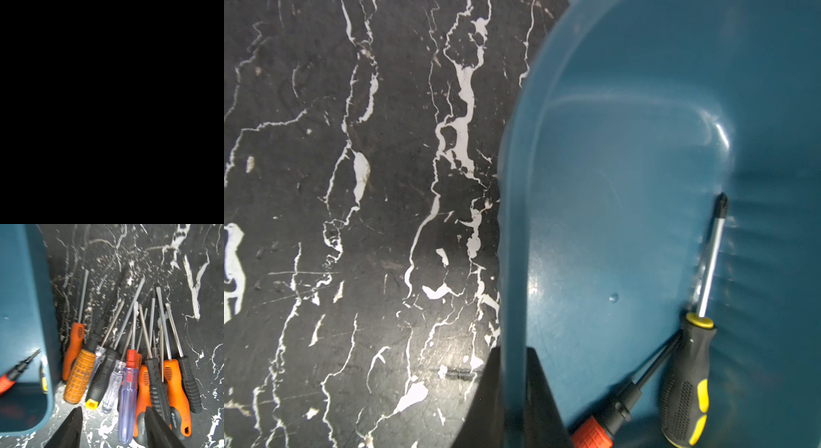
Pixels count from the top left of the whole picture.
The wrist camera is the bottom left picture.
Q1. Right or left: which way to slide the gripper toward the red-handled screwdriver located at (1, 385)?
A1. Left

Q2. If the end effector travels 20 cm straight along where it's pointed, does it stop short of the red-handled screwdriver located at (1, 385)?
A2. No

